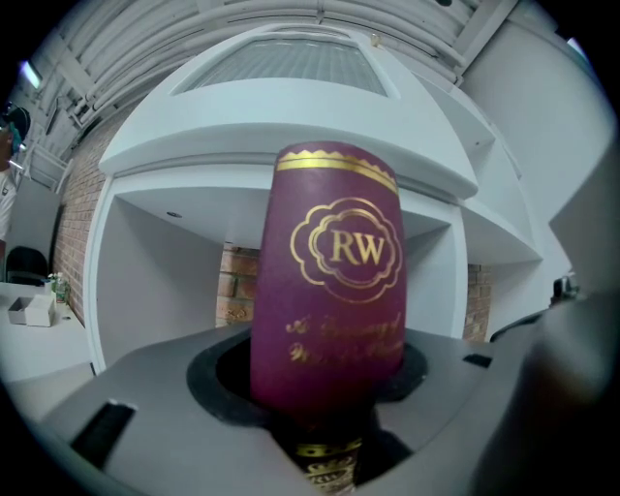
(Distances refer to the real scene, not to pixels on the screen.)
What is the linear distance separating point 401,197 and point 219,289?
402 mm

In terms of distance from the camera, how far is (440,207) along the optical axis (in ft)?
0.245

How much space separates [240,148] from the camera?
6.0cm

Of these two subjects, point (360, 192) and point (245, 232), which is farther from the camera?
point (245, 232)

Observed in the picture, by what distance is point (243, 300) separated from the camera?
332 millimetres

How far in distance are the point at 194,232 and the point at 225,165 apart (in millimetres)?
163

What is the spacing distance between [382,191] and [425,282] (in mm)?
86

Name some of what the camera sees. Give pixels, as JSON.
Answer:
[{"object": "maroon book", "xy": [333, 280]}]

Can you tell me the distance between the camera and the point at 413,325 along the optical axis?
10.3 centimetres

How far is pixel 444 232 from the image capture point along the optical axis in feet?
0.268

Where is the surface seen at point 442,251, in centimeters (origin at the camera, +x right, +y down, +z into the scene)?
(9.3, 0.3, 8.3)

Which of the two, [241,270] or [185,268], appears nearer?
[185,268]

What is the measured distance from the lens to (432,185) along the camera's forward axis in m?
0.070

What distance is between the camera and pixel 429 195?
2.96 inches

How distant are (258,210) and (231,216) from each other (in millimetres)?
31

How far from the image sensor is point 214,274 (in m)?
0.244

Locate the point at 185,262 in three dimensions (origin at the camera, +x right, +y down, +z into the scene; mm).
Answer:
(-165, 19, 159)
